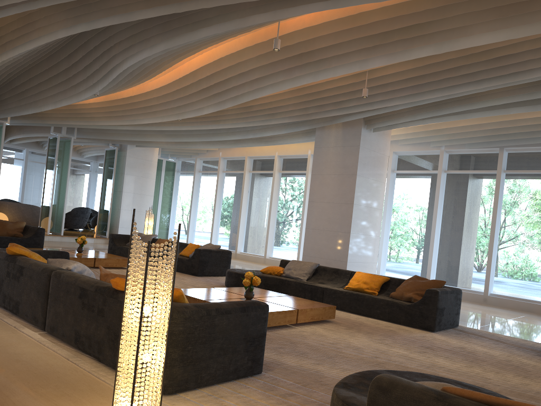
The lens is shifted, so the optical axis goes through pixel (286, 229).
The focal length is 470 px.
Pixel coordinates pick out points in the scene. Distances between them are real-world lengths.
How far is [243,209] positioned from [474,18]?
37.5 ft

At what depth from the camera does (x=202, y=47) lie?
24.9 feet

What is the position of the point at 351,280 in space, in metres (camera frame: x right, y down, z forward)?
(1.06, 0.82, 7.64)

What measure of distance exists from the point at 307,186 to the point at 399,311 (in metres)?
7.92

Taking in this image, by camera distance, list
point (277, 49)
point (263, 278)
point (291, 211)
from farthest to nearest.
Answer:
point (291, 211) > point (263, 278) > point (277, 49)

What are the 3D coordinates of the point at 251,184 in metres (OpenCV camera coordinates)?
(-1.19, -1.56, 15.94)

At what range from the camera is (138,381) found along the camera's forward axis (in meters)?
2.33

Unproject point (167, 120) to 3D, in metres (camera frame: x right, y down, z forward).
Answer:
(-2.93, -2.67, 11.47)

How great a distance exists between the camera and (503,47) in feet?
20.2

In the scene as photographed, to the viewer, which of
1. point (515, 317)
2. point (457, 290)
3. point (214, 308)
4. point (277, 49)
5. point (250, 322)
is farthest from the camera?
point (515, 317)

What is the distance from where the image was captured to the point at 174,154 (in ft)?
58.9

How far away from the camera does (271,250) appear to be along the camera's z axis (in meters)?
15.1

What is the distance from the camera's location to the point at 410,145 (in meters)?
11.9

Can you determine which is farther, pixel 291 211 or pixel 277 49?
pixel 291 211

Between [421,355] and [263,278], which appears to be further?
[263,278]

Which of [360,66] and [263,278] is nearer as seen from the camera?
[360,66]

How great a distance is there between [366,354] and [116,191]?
14.0 meters

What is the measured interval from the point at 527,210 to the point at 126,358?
9962 mm

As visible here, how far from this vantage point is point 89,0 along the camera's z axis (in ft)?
19.4

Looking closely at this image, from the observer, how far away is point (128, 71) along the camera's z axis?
8171 mm

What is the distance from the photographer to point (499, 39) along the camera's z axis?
5191 mm

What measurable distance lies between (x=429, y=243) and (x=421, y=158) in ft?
7.12

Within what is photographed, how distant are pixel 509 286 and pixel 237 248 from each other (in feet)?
28.3
